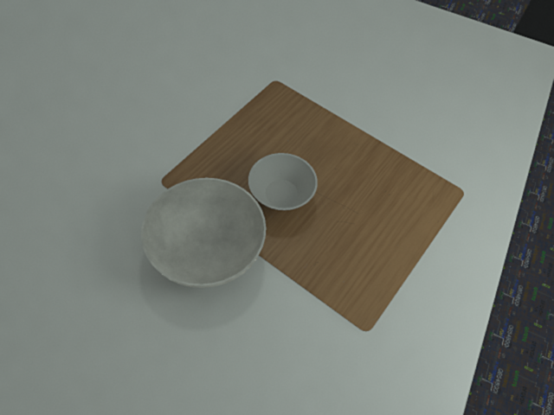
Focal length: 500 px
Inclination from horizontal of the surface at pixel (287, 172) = 51 degrees
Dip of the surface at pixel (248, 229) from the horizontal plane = 46 degrees
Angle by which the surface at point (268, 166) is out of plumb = 35 degrees
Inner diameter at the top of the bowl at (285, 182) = 4.1 in
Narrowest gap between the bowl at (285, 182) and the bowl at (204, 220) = 0.4 in
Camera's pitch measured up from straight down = 32 degrees
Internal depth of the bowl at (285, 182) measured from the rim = 1.4 in
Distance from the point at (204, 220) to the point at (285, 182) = 5.8 in
